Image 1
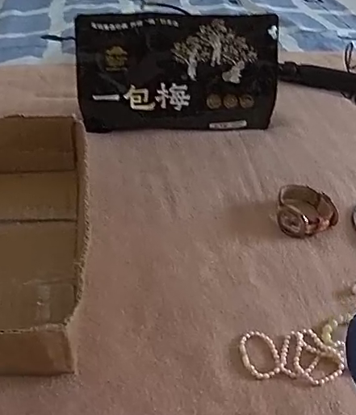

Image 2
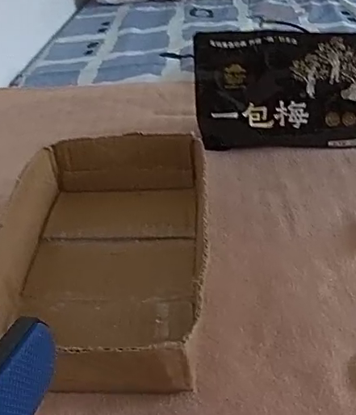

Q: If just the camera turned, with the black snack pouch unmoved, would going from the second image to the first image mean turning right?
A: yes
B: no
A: A: yes
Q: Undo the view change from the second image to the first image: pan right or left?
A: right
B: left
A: B: left
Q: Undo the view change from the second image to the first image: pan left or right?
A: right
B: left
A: B: left
